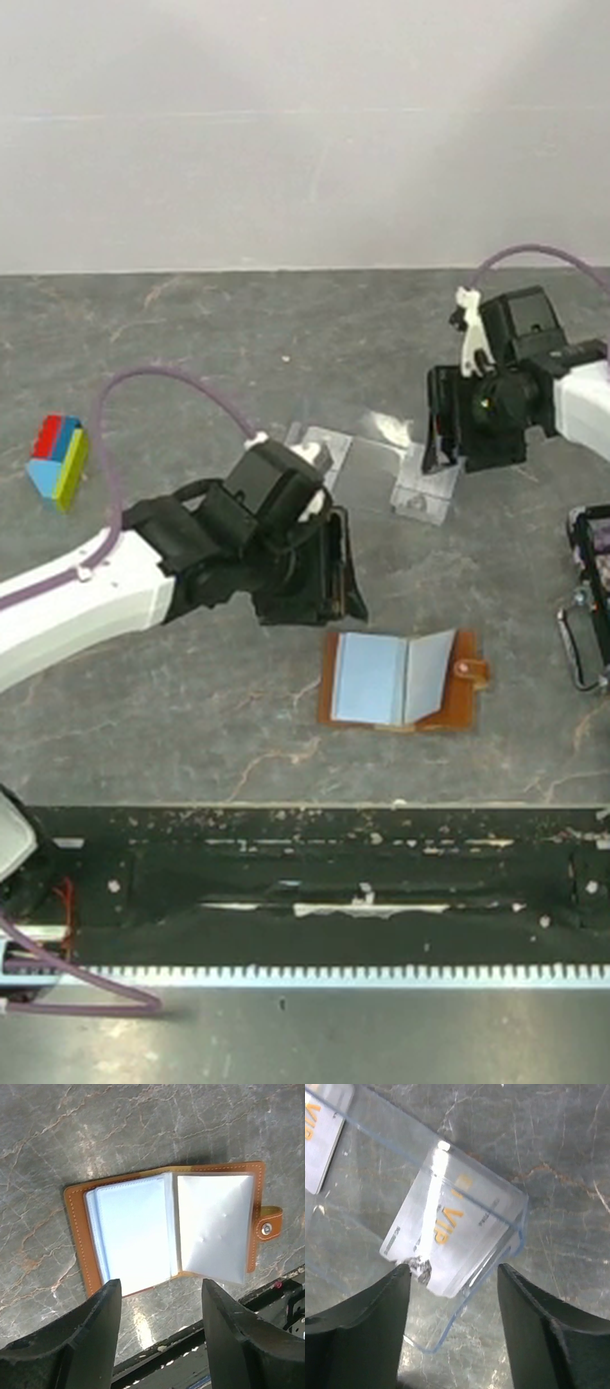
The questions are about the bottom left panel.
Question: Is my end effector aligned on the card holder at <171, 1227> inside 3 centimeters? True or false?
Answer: False.

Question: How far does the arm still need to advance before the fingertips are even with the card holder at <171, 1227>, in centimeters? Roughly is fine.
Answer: 10 centimeters.

